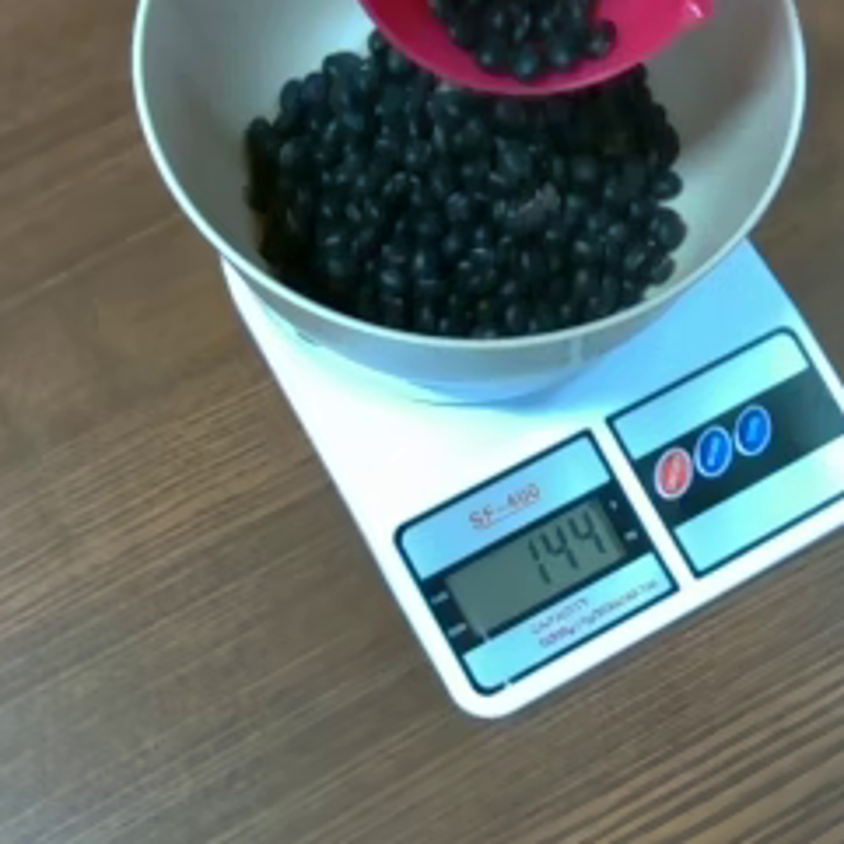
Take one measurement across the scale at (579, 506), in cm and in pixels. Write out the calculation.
True size ≈ 14.9 cm
Opposite edges: (347, 503), (769, 274)
Size in pixels = √((769 - 347)² + (503 - 274)²) = 480 px
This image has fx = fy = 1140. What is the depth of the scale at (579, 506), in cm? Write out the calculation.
Distance from the camera = focal length × true size / size in pixels = 1140 × 14.9 / 480 = 35.4 cm
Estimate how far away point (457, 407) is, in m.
0.338
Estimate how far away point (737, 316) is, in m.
0.352
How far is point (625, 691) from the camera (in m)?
0.341
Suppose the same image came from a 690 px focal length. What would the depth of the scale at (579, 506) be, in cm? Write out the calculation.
Distance from the camera = focal length × true size / size in pixels = 690 × 14.9 / 480 = 21.4 cm
